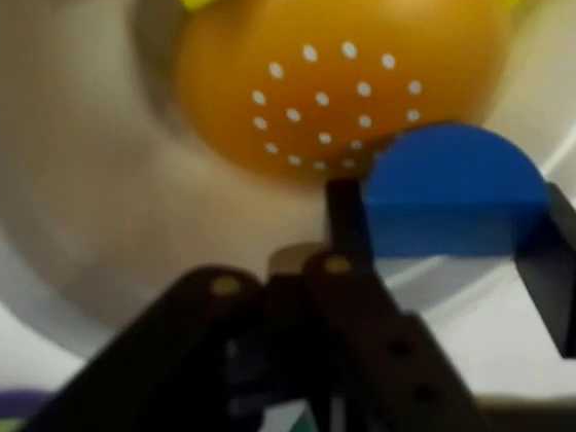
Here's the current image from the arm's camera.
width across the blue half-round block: 3.7 centimeters.
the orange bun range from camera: 14.4 centimeters.
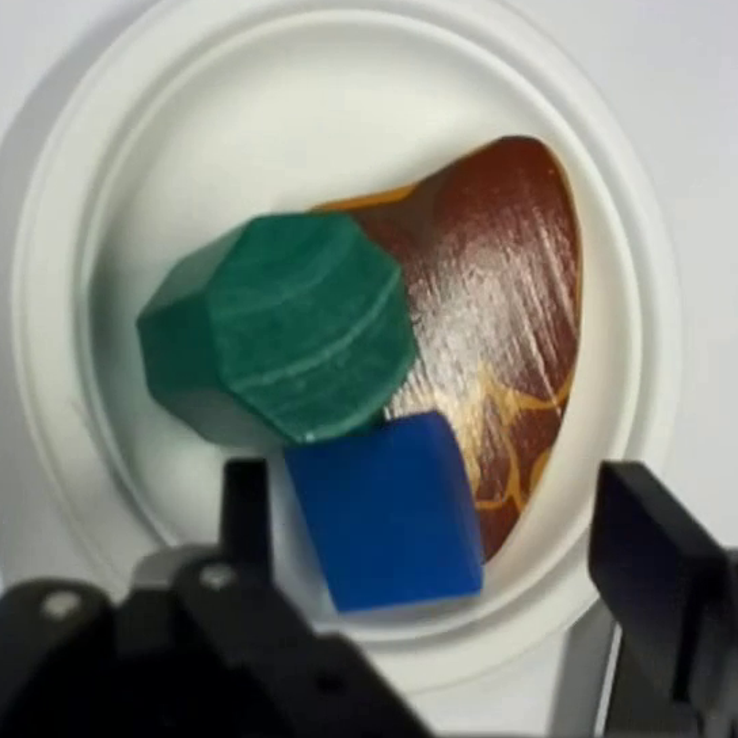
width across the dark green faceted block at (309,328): 5.2 centimeters.
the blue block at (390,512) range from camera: 19.3 centimeters.
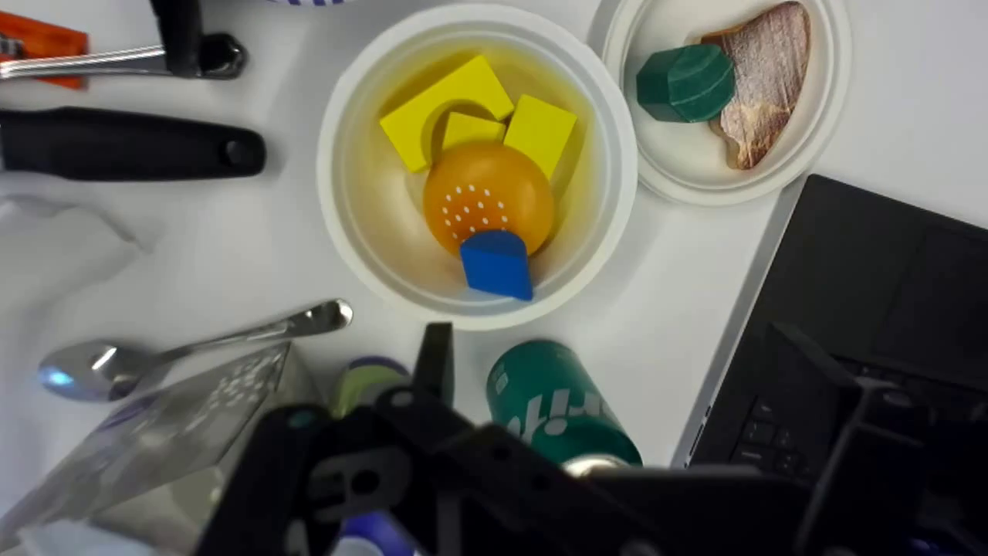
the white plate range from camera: 33.8 centimeters.
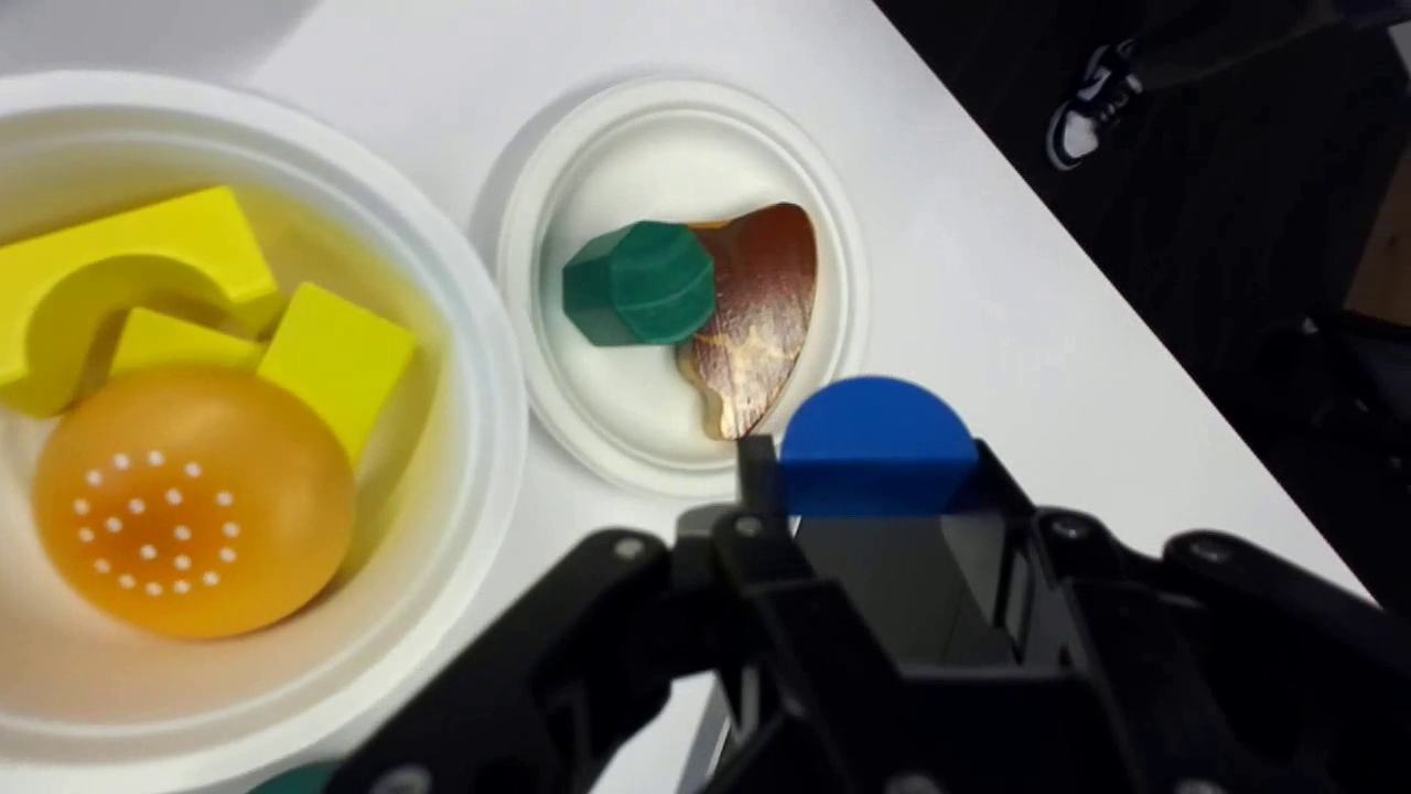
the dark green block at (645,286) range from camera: 25.0 centimeters.
